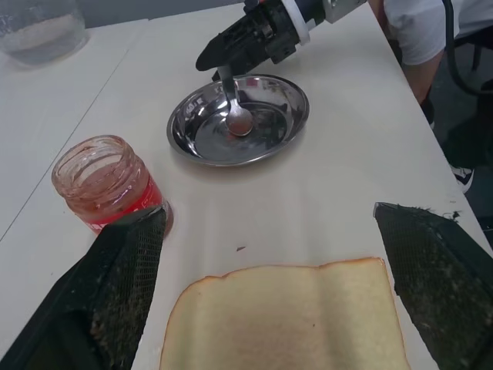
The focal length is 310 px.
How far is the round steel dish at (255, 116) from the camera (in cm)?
30.4
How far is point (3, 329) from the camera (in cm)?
24.0
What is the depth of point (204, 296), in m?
0.20
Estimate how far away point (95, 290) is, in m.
0.06
